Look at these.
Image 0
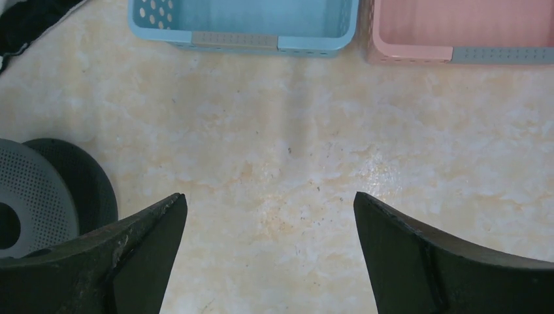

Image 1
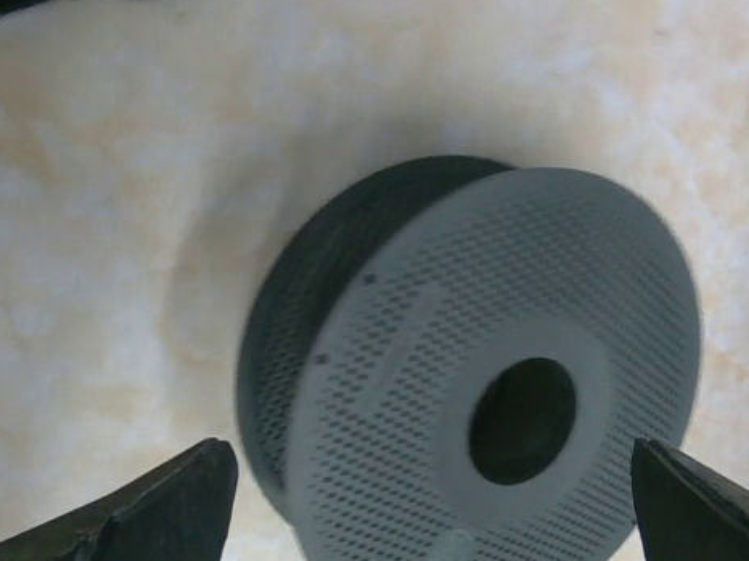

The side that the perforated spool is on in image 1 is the right.
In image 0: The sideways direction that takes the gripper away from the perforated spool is right.
